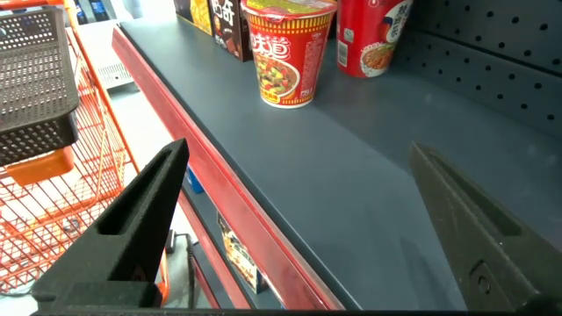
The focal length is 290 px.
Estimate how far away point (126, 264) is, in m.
0.072
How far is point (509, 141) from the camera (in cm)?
32.8
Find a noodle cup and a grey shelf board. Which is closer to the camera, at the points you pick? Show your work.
Noodle cup: pixel (370, 30), depth ≈ 38.0 cm
Grey shelf board: pixel (317, 156), depth ≈ 31.7 cm
Compare the depths: 31.7 < 38.0
Closer to the camera: grey shelf board
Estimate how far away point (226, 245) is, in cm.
58.9
